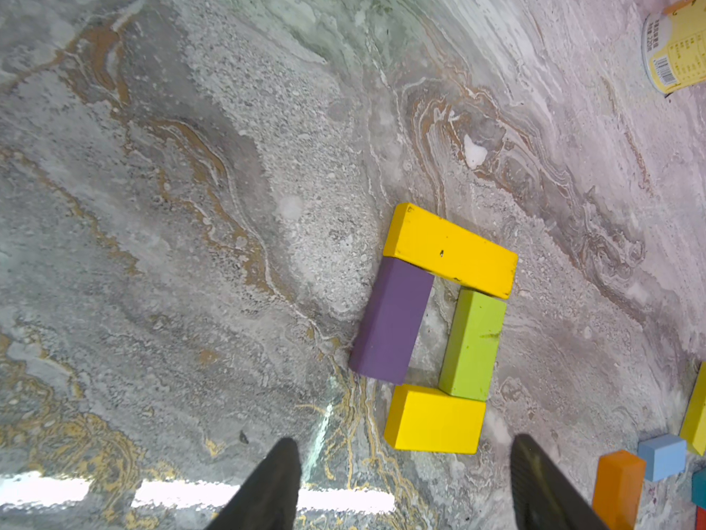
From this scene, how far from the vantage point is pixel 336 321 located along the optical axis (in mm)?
196

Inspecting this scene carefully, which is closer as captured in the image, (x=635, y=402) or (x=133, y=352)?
(x=133, y=352)

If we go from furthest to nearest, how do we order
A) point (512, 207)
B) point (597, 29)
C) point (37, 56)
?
point (597, 29) > point (512, 207) > point (37, 56)

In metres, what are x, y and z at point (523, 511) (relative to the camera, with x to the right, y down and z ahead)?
(0.042, 0.056, 0.083)

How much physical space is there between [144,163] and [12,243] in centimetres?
5.1

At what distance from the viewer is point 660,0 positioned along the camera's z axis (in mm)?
303

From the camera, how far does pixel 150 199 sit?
0.539 feet

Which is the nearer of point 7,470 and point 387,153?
point 7,470

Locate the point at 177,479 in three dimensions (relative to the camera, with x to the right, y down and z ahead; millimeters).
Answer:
(-75, 88, 173)

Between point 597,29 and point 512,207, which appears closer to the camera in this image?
point 512,207

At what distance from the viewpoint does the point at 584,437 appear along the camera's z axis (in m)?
0.278

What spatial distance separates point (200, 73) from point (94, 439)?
14.9cm

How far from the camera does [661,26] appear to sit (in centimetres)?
27.7

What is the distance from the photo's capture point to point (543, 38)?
24.6cm

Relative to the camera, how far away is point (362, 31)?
0.194m

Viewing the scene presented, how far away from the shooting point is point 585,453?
27.8cm

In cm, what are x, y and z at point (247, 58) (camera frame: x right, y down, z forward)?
(-4.9, -9.2, 17.5)

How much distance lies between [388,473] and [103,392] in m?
0.146

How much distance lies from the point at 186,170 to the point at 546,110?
24.4 centimetres

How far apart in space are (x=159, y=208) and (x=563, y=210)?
0.266 m

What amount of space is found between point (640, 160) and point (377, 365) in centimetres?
31.4

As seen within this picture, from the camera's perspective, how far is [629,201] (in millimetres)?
292

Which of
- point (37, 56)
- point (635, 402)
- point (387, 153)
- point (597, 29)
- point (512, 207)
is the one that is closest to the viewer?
point (37, 56)
